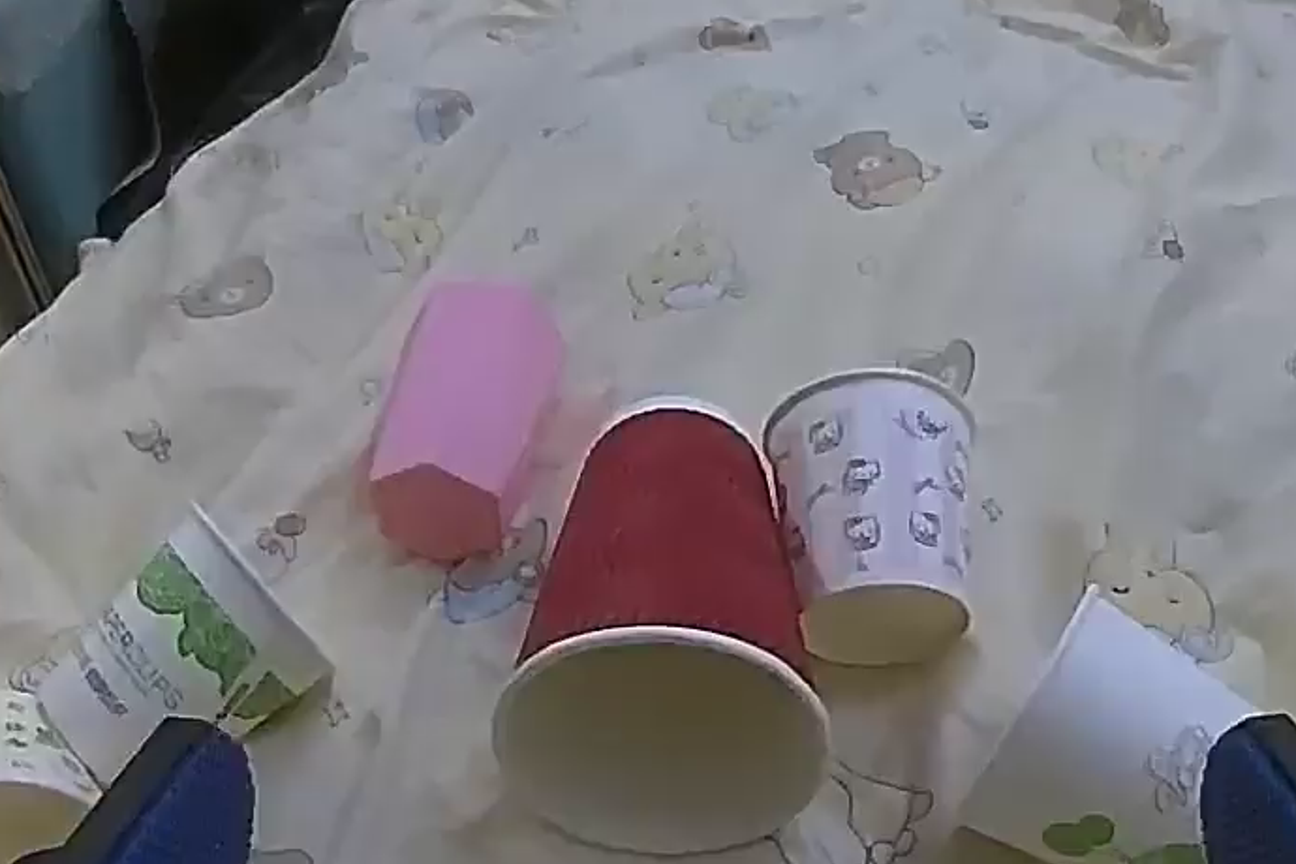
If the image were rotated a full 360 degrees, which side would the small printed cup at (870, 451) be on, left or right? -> right
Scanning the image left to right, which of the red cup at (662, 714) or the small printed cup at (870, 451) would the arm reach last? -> the small printed cup
